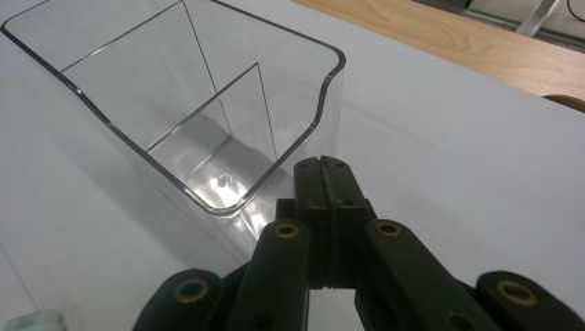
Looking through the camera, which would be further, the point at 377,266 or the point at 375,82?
the point at 375,82

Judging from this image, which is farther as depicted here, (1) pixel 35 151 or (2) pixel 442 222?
(1) pixel 35 151

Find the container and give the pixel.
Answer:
(207, 104)

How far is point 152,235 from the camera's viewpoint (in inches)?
6.73

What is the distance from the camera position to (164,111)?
0.737 feet

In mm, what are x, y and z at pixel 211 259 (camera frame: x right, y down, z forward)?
(-42, 50, 160)

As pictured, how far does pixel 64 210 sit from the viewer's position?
18.5cm

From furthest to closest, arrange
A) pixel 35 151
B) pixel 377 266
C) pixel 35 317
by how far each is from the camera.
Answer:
pixel 35 151 → pixel 35 317 → pixel 377 266

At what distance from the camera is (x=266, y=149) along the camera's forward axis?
0.20m

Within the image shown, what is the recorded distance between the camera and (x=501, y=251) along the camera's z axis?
5.93 inches

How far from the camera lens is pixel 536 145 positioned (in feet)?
0.60

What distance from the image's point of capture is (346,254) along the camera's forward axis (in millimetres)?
79

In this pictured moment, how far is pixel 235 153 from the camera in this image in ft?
0.65

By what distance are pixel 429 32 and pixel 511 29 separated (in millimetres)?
1197

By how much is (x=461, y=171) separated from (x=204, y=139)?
6.47 inches

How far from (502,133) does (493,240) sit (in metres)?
0.08

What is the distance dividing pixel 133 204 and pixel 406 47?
0.768 feet

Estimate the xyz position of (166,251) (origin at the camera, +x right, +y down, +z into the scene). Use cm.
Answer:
(-6.9, 4.7, 16.5)
